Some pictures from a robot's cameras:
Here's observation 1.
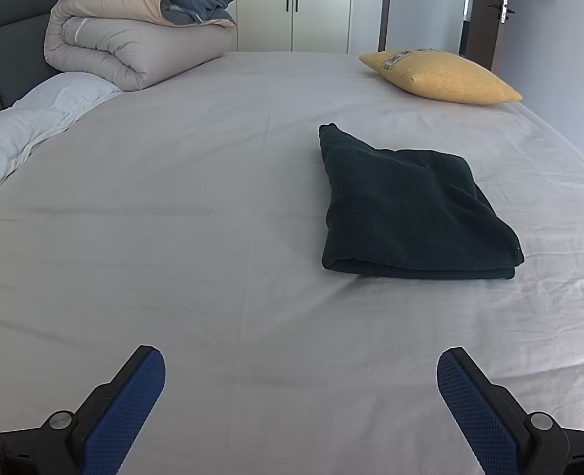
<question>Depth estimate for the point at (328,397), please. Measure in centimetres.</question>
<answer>26.3 centimetres</answer>
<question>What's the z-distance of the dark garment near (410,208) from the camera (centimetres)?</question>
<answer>39.3 centimetres</answer>
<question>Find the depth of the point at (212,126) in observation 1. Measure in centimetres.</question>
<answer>66.2 centimetres</answer>
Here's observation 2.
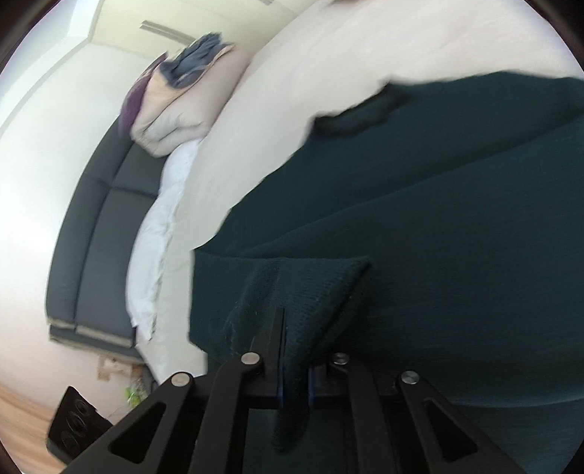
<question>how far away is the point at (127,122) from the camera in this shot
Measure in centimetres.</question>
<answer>89.8 centimetres</answer>
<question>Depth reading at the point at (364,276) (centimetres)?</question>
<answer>10.4 centimetres</answer>
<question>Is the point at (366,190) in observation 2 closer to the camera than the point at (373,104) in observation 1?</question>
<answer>yes</answer>
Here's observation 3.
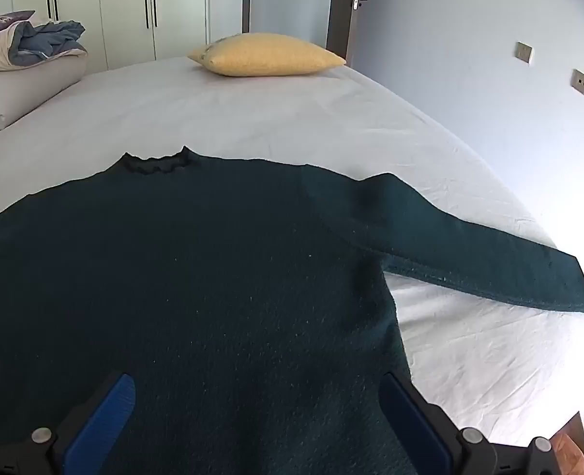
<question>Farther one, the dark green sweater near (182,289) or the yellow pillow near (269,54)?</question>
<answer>the yellow pillow</answer>
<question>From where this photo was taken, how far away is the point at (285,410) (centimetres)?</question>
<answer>14.8 centimetres</answer>
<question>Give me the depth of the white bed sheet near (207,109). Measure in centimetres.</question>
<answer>54.4 centimetres</answer>
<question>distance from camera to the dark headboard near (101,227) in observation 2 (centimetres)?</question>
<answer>95.5 centimetres</answer>
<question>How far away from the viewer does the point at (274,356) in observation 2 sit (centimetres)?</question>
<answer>7.6 centimetres</answer>
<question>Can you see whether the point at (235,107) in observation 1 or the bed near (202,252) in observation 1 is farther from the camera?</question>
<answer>the point at (235,107) in observation 1</answer>
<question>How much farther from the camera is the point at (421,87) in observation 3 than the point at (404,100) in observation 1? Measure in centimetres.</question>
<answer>71.2 centimetres</answer>
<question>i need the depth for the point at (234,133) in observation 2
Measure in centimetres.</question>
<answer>54.8 centimetres</answer>
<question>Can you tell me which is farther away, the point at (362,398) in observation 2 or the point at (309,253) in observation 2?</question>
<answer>the point at (309,253) in observation 2</answer>
